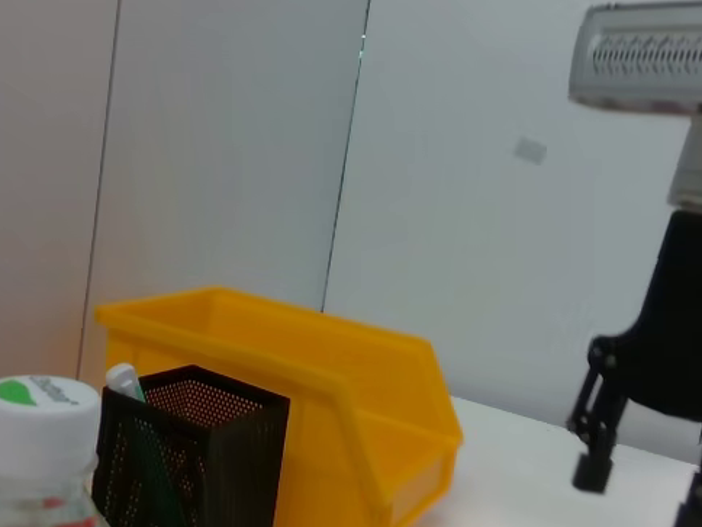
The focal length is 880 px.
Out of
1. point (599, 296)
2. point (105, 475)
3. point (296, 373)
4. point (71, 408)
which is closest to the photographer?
point (71, 408)

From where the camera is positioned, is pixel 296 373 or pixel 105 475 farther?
pixel 296 373

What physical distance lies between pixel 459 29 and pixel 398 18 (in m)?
0.07

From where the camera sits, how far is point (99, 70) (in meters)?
0.57

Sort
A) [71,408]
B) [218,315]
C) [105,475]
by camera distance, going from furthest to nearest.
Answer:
[218,315]
[105,475]
[71,408]

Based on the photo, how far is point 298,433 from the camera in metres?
0.52

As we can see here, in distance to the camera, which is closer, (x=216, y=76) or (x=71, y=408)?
(x=71, y=408)

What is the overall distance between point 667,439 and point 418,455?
1.260 feet

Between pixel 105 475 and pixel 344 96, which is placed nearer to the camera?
pixel 105 475

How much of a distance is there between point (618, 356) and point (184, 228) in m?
0.37

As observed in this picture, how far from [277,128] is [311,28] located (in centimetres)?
10.4

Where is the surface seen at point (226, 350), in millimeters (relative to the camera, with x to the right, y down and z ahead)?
(-74, 52, 527)

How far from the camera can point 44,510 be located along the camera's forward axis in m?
0.23

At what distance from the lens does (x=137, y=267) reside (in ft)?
2.15

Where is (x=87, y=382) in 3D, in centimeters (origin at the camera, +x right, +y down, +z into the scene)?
(-18.9, 8.6, 63.1)

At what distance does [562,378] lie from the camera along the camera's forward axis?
0.91 meters

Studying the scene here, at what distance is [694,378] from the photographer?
432mm

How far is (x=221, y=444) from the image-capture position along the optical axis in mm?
429

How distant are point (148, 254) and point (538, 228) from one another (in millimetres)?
418

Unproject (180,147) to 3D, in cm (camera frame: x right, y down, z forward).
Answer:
(-13.1, -9.0, 67.4)

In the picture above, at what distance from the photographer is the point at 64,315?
59.3 centimetres

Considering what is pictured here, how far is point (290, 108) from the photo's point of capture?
2.703 feet

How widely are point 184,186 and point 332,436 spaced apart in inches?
10.65
